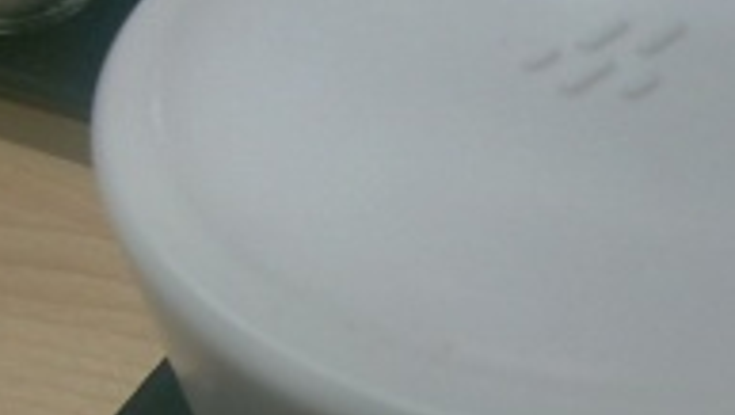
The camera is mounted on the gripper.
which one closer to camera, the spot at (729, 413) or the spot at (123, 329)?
spot at (729, 413)

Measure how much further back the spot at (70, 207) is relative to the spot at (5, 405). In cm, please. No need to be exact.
5

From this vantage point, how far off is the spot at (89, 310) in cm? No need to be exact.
25

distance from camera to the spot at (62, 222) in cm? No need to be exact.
27

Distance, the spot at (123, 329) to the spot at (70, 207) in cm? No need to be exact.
6

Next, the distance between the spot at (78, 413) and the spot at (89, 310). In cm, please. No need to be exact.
4

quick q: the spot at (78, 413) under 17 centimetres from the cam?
nope

